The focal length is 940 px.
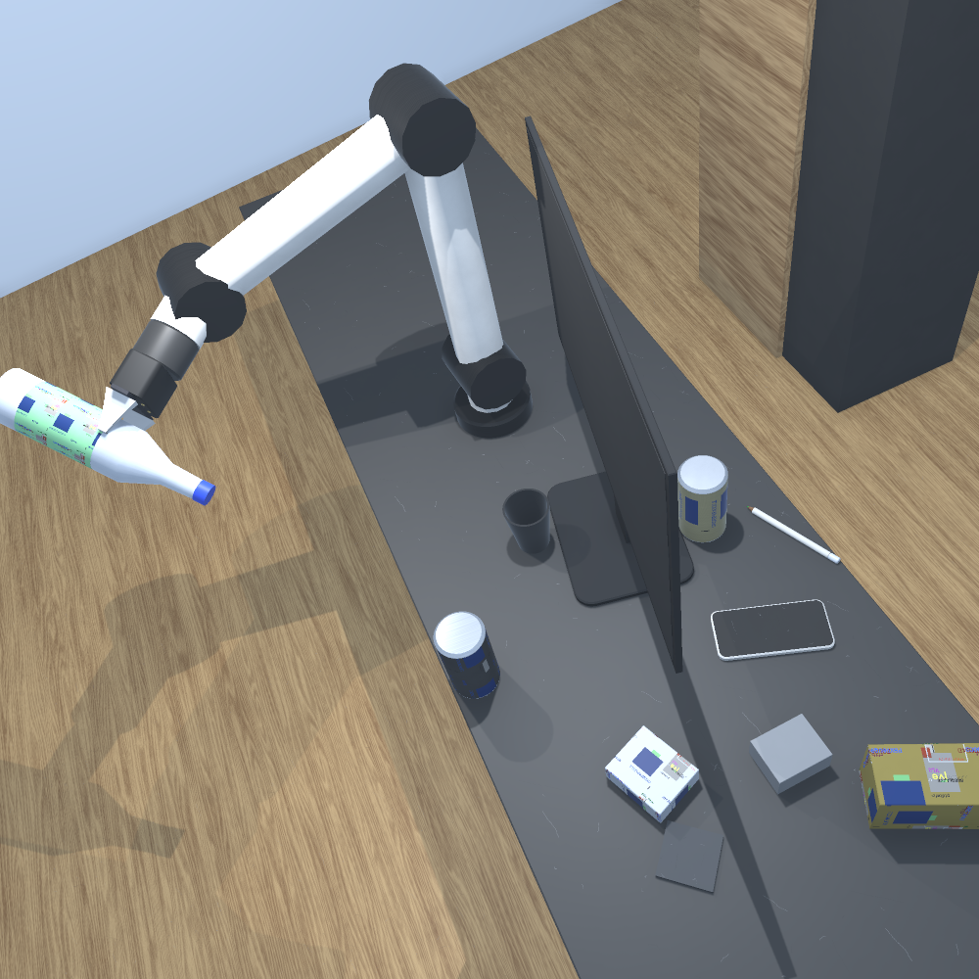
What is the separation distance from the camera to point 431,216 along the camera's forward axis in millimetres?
1218

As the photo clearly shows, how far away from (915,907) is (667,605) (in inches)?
16.51

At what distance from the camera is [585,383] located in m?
1.239

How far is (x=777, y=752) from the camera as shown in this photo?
1099 mm

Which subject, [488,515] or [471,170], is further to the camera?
[471,170]

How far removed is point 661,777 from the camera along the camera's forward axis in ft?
3.641

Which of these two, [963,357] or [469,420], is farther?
[963,357]

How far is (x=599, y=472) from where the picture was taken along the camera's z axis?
4.728 feet

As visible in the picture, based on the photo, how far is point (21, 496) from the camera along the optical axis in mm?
2625

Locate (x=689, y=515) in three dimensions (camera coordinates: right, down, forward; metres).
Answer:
(0.274, 0.035, 1.289)

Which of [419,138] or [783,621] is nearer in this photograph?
[419,138]

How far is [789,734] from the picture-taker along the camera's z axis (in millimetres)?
1109

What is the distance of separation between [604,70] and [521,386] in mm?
2445

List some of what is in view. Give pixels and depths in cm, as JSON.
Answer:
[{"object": "pen", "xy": [795, 535], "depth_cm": 130.4}, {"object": "can", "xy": [702, 498], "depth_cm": 124.8}]

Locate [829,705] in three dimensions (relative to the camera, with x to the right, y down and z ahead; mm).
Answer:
(418, 265, 1159)

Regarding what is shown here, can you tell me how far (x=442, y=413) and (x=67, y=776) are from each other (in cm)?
123.7

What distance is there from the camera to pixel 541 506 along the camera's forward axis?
1.350 m

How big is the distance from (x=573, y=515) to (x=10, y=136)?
250.9 cm
